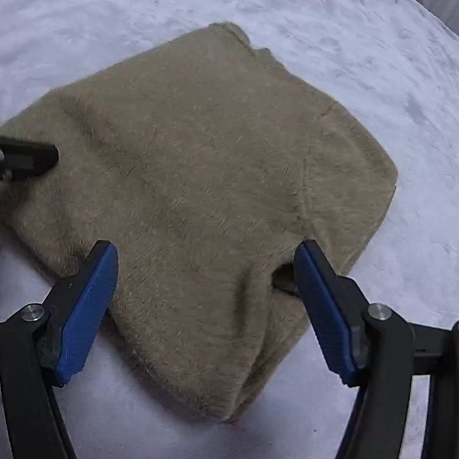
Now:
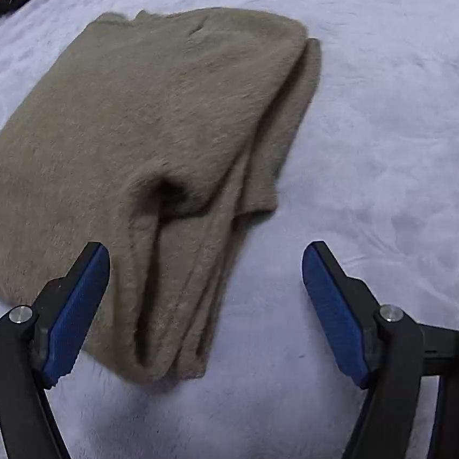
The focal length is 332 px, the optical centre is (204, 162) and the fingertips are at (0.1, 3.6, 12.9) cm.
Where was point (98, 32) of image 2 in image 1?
[225, 40]
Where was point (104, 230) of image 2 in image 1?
[218, 269]
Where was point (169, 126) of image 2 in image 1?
[306, 210]
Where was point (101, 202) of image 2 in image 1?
[218, 237]
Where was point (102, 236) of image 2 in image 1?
[213, 274]
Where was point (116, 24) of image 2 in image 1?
[242, 45]
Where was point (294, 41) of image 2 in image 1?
[390, 184]
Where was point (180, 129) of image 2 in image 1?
[317, 221]
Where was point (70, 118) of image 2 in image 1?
[201, 124]
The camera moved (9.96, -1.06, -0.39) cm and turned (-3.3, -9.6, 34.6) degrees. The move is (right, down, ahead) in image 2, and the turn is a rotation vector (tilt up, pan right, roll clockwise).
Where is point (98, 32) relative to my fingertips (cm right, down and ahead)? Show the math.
In image 1: (225, 40)
Lens distortion: too large to triangulate
Depth ≈ 29.2 cm
Right of the camera ≈ -10.3 cm
Down from the camera ≈ -12.6 cm
From the fingertips = (right, down, depth) - fingertips = (-10.3, -12.6, 29.2) - (0.1, 3.6, 12.9) = (-10.4, -16.2, 16.3) cm
Is that point where the fingertips would close? no
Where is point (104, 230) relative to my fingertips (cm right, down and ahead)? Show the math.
In image 1: (218, 269)
Lens distortion: small
Corrected for the turn = (218, 269) rotated by (3.3, 9.6, -34.6) degrees = (325, 209)
Shift in x = 325 - 104 = 221 px
Pixels from centre = 325 - 204 = 121 px
Depth = (focal length * move right - pixels from centre * move ahead) / shift = (332 * 9.96 - 121 * (-0.39)) / 221 = (3306.72 - (-47.19)) / 221 = 3353.91 / 221 = 15.2 cm
Right of the camera ≈ -4.8 cm
Down from the camera ≈ 3.3 cm
From the fingertips = (right, down, depth) - fingertips = (-4.8, 3.3, 15.2) - (0.1, 3.6, 12.9) = (-4.9, -0.3, 2.3) cm
Is that point where the fingertips would close? no
